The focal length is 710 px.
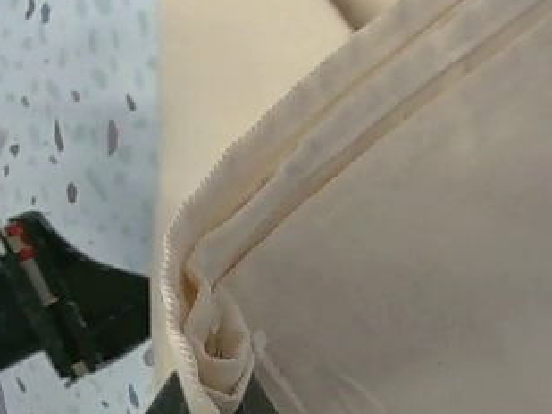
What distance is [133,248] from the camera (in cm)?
51.2

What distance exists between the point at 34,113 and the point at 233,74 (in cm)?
23.7

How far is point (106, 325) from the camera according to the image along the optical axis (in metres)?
0.410

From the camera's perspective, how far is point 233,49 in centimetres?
40.1

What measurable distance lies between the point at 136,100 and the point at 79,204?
0.389 ft

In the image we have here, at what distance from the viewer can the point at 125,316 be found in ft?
1.377

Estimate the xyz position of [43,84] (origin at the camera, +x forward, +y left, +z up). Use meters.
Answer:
(0.551, 0.181, 0.095)

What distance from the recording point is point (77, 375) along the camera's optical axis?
385mm

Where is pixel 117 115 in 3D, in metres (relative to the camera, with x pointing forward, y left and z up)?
(0.493, 0.111, 0.063)

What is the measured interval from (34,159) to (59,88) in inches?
3.17

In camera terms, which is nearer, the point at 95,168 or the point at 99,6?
the point at 99,6

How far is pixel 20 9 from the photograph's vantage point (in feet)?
1.810

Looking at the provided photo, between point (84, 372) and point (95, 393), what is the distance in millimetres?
230

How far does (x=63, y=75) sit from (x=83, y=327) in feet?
0.721

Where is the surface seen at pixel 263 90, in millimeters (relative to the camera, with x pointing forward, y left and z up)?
(389, 7, 62)

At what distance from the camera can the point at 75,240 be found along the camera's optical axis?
56.6 cm

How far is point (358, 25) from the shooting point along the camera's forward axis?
1.123 ft

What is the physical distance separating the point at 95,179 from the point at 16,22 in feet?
0.476

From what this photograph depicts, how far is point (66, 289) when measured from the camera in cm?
39.4
